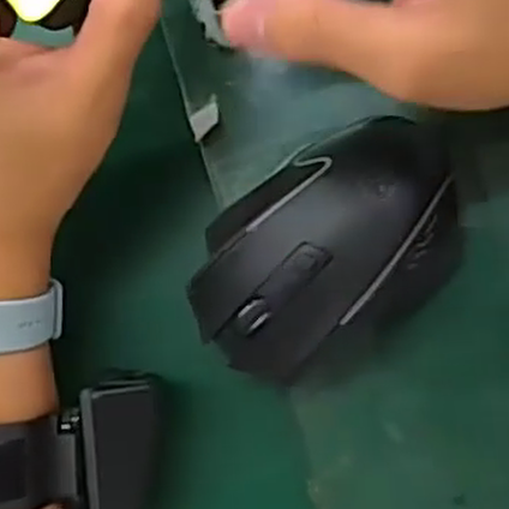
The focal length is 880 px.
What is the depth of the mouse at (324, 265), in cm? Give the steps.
Edge pixels: (199, 331), (452, 173)
Actual size ≈ 11.9 cm
Size in pixels = sqrt((452 - 199)^2 + (331 - 173)^2) = 298 px
Depth = focal length * actual size / size in pixels = 880 * 11.9 / 298 = 35.1 cm
